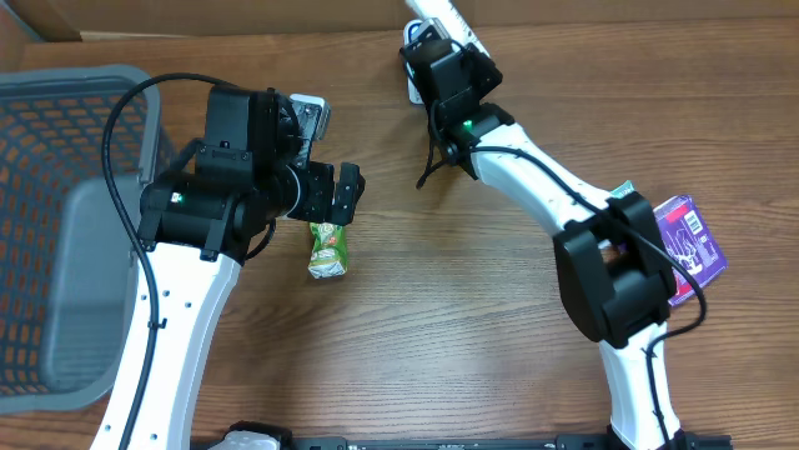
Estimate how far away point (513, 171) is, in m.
0.602
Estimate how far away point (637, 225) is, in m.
0.515
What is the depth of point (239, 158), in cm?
48.2
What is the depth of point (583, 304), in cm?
53.2
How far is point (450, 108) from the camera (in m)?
0.702
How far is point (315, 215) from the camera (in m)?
0.604
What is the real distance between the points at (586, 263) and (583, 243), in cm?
1.8
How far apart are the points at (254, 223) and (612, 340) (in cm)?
35.1
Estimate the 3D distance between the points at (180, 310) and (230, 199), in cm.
8.9
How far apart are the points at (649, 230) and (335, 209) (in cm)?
31.4
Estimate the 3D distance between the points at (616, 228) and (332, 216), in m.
0.291
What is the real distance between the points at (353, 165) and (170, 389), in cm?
29.8
